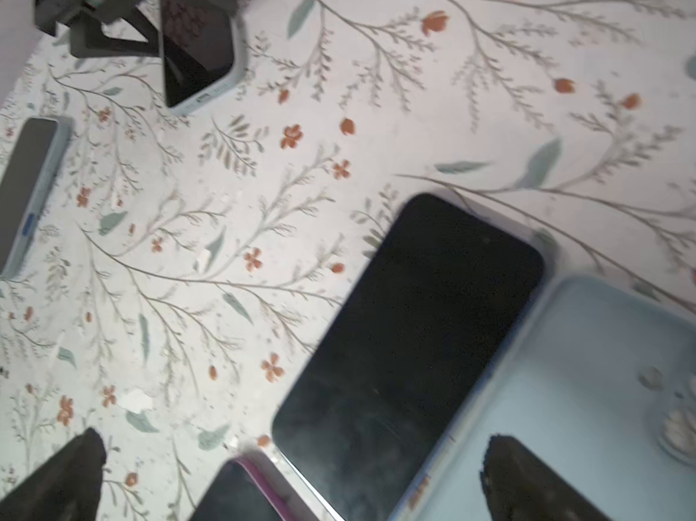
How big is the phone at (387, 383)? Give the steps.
Physical size ≈ 14.7 cm
Edge pixels: (318, 496), (487, 223)
Size in the image = √((487 - 318)² + (496 - 223)²) = 321 px
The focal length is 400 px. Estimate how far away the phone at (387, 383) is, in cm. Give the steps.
Distance from the camera = focal length · physical size / size in the image = 400 · 14.7 / 321 = 18.3 cm
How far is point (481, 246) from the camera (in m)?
0.184
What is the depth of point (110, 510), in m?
0.254
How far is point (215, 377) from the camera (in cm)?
24.2
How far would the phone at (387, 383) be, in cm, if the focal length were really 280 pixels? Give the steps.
Distance from the camera = focal length · physical size / size in the image = 280 · 14.7 / 321 = 12.8 cm
